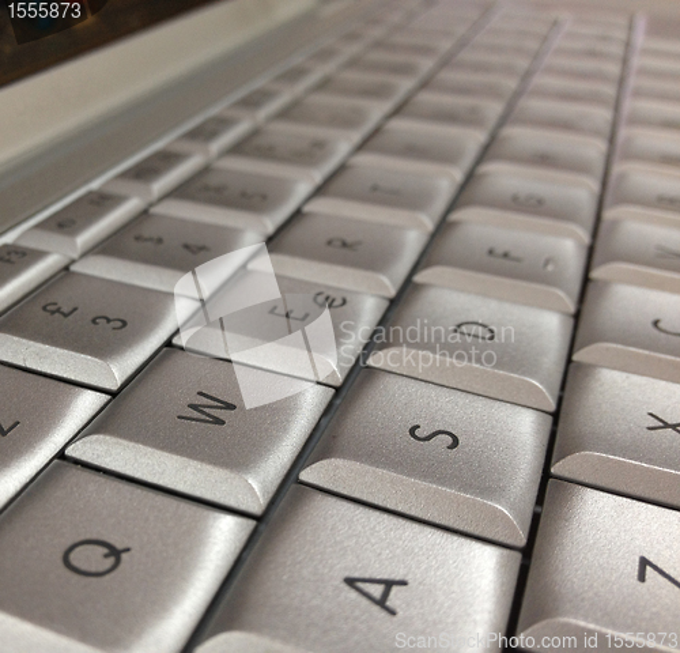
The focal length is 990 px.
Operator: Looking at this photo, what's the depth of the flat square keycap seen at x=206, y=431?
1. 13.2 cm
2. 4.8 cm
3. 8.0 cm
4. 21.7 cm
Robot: 3.
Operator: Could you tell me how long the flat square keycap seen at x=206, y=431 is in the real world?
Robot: 2.0 cm
